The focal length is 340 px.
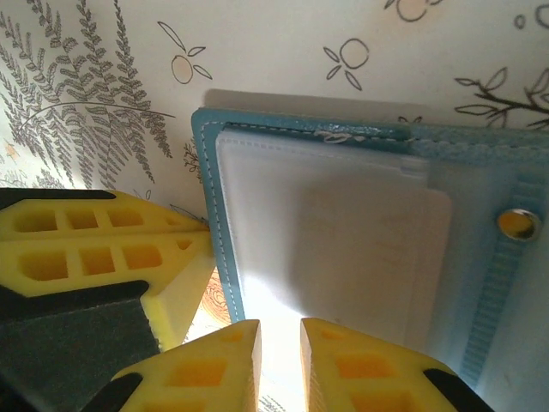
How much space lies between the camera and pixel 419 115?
0.209 ft

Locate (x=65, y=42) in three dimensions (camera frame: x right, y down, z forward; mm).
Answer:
(-79, -61, 124)

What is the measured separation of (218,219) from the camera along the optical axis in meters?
0.104

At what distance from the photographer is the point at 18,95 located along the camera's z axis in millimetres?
171

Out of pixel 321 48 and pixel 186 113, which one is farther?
pixel 186 113

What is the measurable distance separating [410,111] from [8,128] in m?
0.238

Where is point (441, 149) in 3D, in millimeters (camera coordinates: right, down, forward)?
(30, -10, 60)

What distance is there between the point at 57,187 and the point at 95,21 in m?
0.125

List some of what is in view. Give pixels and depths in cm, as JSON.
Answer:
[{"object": "metal snap", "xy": [518, 224], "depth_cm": 5.8}, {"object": "pale credit card", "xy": [343, 249], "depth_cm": 8.2}]

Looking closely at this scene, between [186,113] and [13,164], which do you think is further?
[13,164]

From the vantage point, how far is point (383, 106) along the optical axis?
67mm

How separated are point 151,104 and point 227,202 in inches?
1.74

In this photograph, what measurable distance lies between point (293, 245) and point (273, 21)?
0.178 feet

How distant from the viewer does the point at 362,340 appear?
75mm

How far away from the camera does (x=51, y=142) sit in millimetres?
174

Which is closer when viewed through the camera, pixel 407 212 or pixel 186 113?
pixel 407 212

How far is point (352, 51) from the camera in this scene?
0.215 ft

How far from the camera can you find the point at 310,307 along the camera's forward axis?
0.099 m
